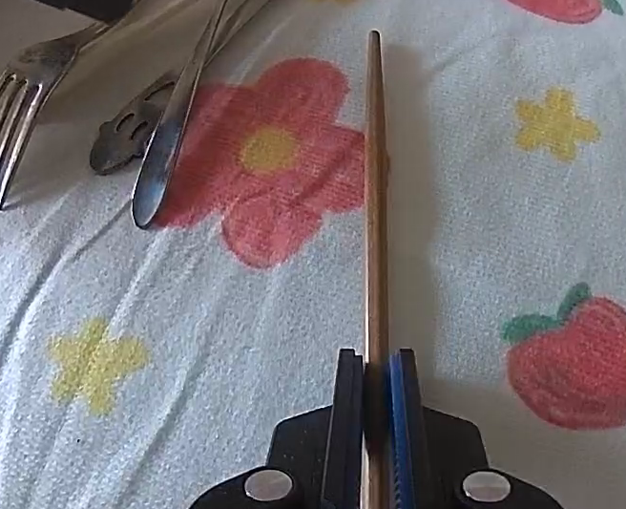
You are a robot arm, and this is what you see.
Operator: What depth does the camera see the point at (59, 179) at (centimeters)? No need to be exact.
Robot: 17 centimeters
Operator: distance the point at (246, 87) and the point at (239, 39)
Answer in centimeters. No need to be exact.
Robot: 2 centimeters
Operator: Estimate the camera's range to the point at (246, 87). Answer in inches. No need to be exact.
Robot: 7 inches
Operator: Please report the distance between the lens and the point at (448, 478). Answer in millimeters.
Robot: 85 millimeters
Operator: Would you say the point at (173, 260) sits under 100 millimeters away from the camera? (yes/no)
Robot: No
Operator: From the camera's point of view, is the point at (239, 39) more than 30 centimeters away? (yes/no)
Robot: No
